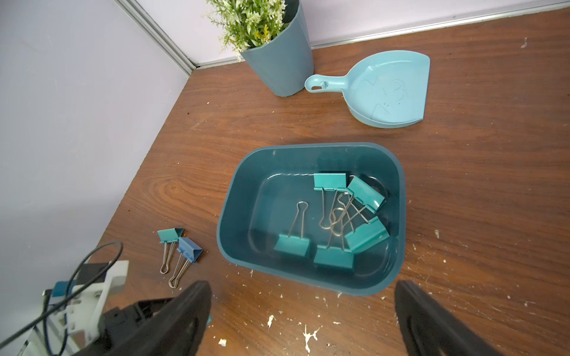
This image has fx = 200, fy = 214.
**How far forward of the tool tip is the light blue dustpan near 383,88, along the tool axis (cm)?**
about 31.6 cm

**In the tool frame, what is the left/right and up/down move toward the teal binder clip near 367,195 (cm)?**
10.3 cm to the right, 5.5 cm down

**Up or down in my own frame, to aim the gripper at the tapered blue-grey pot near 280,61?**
up

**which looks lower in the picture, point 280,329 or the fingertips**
point 280,329

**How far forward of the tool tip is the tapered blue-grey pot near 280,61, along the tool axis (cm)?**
about 34.3 cm

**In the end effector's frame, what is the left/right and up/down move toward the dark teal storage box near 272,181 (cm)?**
3.6 cm to the left, 8.0 cm down

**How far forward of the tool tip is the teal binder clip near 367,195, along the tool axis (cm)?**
about 17.5 cm

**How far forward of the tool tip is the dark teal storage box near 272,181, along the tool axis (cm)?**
about 26.3 cm

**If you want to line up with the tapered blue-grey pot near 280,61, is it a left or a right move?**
left

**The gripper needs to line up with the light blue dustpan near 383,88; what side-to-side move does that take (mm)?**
158 mm to the right

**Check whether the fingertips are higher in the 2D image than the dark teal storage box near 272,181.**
no

